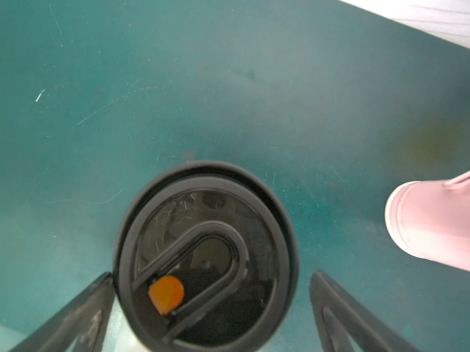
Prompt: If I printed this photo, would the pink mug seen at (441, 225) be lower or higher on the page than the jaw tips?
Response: higher

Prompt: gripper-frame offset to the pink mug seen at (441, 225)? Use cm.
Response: right by 24.1; down by 5.0; forward by 9.9

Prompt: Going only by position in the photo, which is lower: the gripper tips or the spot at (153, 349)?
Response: the spot at (153, 349)

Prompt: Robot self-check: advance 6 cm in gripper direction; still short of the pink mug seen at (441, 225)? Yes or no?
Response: yes

